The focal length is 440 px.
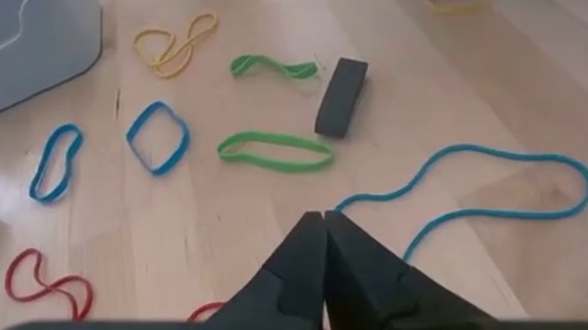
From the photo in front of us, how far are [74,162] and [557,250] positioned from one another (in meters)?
0.32

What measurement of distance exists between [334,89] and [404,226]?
0.332 feet

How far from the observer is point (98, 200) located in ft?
1.00

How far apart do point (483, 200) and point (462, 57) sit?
107 millimetres

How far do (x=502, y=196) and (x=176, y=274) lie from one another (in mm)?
185

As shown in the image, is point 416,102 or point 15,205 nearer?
point 416,102

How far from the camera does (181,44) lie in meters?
0.38

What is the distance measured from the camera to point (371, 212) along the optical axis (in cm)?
24.3

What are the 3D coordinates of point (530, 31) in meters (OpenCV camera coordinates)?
(0.152, -0.086, 0.283)

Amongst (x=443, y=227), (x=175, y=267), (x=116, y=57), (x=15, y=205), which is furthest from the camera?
(x=116, y=57)

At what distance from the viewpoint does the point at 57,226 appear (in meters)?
0.30

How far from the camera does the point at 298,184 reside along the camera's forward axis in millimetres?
267

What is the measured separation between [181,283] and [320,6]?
0.24m

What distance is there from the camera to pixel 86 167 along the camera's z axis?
1.081ft

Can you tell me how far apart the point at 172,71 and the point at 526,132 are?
0.27 m

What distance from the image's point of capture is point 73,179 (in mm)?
326

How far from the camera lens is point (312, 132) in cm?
28.6

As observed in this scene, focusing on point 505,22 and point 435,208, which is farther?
point 505,22

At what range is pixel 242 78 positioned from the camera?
33.6 centimetres

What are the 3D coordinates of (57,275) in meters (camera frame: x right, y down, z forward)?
(-0.155, 0.072, 0.279)

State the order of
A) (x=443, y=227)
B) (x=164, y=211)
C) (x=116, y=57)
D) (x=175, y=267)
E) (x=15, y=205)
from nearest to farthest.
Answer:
1. (x=443, y=227)
2. (x=175, y=267)
3. (x=164, y=211)
4. (x=15, y=205)
5. (x=116, y=57)

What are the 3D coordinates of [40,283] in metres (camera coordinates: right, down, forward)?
(-0.165, 0.077, 0.278)
